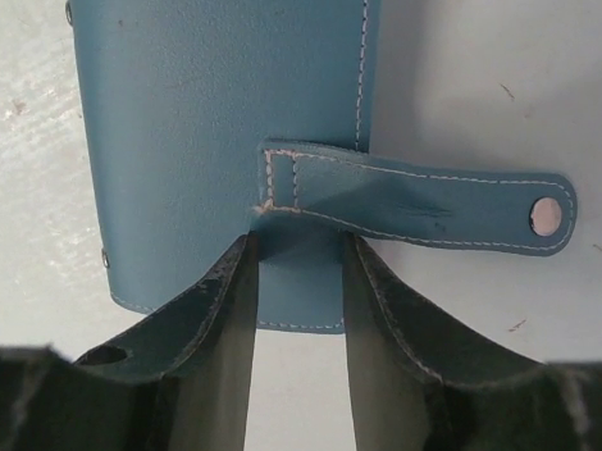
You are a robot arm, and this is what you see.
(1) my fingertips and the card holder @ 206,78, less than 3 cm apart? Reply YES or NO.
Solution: NO.
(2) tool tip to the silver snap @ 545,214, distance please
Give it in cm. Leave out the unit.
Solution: 6.2
